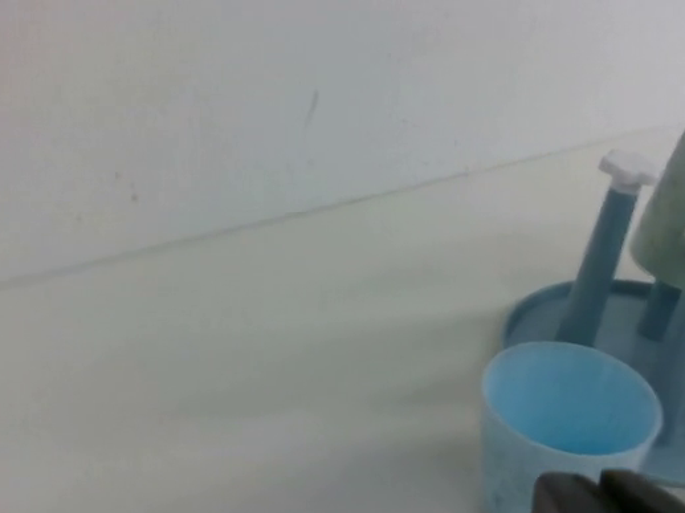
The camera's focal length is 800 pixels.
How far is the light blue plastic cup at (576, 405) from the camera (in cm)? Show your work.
Actual span ≈ 8.3 cm
Opposite edges: (483, 471), (630, 367)
Span in pixels = √((630 − 483)² + (471 − 367)²) = 180 px
Distance from the camera = focal length × actual span / span in pixels = 800 × 8.3 / 180 = 36.9 cm
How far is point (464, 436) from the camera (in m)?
0.46
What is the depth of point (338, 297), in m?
0.54
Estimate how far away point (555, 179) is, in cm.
68.3
